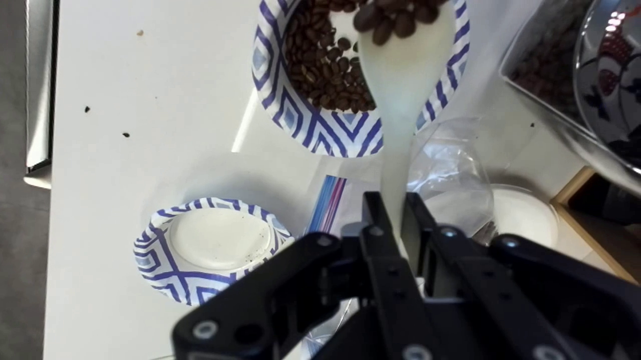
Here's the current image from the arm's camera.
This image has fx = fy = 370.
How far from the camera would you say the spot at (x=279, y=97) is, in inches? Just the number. 10.3
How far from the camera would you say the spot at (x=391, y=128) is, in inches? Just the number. 6.0
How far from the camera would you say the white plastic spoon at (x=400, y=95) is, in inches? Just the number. 5.8
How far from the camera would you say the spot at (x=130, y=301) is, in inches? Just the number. 16.6
